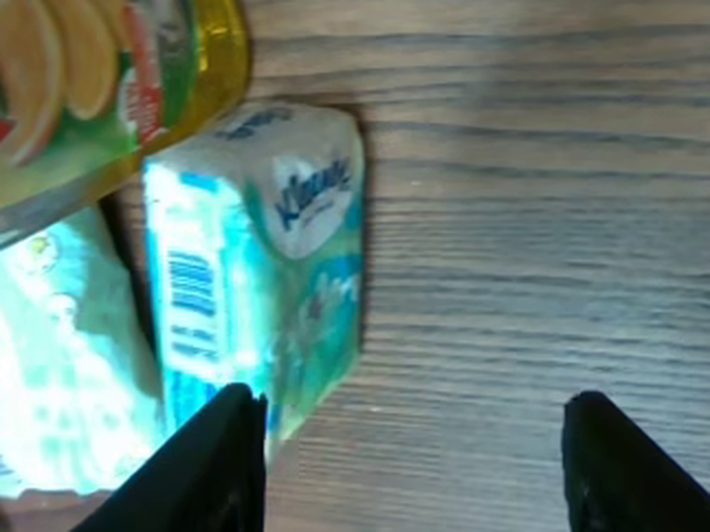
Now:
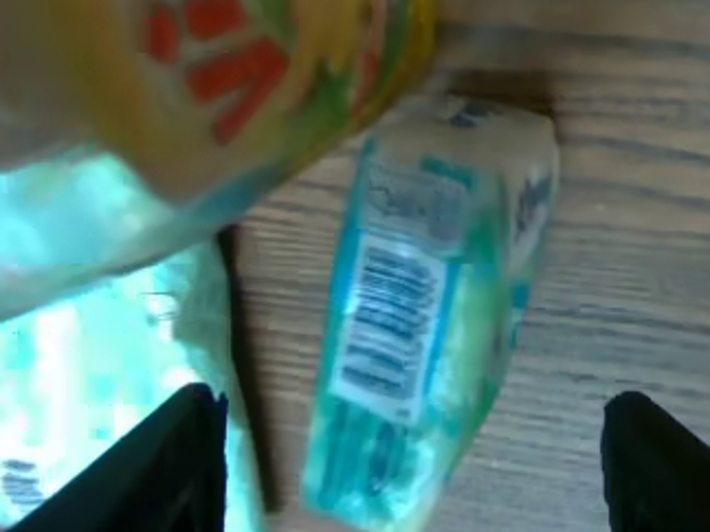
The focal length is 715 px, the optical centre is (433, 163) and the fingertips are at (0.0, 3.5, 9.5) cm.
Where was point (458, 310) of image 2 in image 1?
[238, 289]
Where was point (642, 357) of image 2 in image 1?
[474, 306]
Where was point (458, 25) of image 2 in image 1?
[266, 40]
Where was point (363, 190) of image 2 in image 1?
[149, 202]
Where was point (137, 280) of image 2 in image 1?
[37, 286]
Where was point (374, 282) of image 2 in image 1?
[179, 273]
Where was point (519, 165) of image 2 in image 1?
[271, 165]
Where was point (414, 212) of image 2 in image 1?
[185, 215]
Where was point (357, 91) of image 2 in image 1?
[139, 121]
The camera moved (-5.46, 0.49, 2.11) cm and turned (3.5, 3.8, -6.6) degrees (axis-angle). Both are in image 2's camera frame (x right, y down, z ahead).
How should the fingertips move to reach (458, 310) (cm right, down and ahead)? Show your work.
Same point in image 1: (238, 289)
Lens distortion: small
Without the rotation = (238, 289) rotated by (-3.5, -3.8, 6.6) degrees = (167, 311)
Shift in x = 167 − 458 = -291 px
Pixels from centre = 167 − 433 = -266 px
Depth = (focal length × move right − pixels from centre × move ahead) / shift = (715 × (-5.46) − (-266) × 2.11) / (-291) = (-3903.9 − (-561.26)) / (-291) = -3342.64 / (-291) = 11.5 cm
Right of the camera = (x − centre x) × depth / focal length = (458 − 433) × 11.5 / 715 = 0.4 cm
Down from the camera = (y − centre y) × depth / focal length = (310 − 163) × 11.5 / 715 = 2.4 cm
From the fingertips = (right, down, depth) − fingertips = (0.4, 2.4, 11.5) − (0.0, 3.5, 9.5) = (0.4, -1.1, 2.0) cm
Is that point where the fingertips would close? no
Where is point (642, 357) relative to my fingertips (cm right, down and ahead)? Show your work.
Same point in image 1: (474, 306)
Lens distortion: small
Without the rotation = (474, 306) rotated by (-3.5, -3.8, 6.6) degrees = (407, 353)
Shift in x = 407 − 642 = -235 px
Pixels from centre = 407 − 433 = -26 px
Depth = (focal length × move right − pixels from centre × move ahead) / shift = (715 × (-5.46) − (-26) × 2.11) / (-235) = (-3903.9 − (-54.86)) / (-235) = -3849.04 / (-235) = 16.4 cm
Right of the camera = (x − centre x) × depth / focal length = (642 − 433) × 16.4 / 715 = 4.8 cm
Down from the camera = (y − centre y) × depth / focal length = (357 − 163) × 16.4 / 715 = 4.4 cm
From the fingertips = (right, down, depth) − fingertips = (4.8, 4.4, 16.4) − (0.0, 3.5, 9.5) = (4.8, 0.9, 6.9) cm
Is that point where the fingertips would close? no
